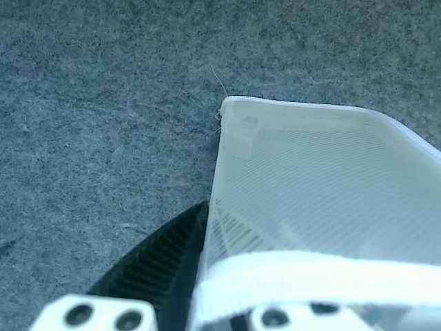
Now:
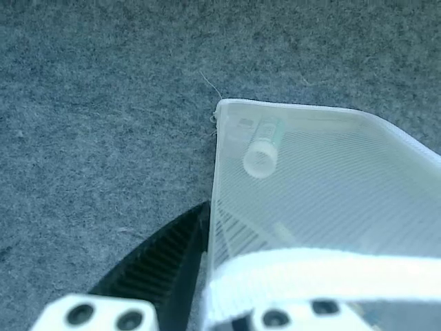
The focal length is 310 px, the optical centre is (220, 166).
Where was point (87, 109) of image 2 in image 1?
[92, 105]
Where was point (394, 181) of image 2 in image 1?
[399, 181]
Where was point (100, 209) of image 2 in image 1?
[104, 204]
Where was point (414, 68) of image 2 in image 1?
[421, 68]
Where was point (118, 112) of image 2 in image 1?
[123, 107]
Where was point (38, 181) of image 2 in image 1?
[42, 176]
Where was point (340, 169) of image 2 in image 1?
[345, 168]
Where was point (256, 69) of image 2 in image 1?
[262, 67]
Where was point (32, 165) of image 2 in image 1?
[37, 160]
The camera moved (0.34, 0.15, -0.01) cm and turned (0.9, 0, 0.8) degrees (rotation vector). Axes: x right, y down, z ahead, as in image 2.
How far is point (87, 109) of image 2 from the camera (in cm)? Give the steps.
Match in image 1: (92, 105)
Lens distortion: small
Corrected for the turn = (92, 105) rotated by (-0.9, 0, -0.8) degrees = (92, 112)
Shift in x = 92 - 87 = 5 px, too small to triangulate
Depth ≈ 24.6 cm
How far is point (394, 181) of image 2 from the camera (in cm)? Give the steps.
Match in image 1: (399, 181)
Lens distortion: small
Corrected for the turn = (399, 181) rotated by (-0.9, 0, -0.8) degrees = (399, 183)
Shift in x = 399 - 394 = 5 px, too small to triangulate
Depth ≈ 23.5 cm
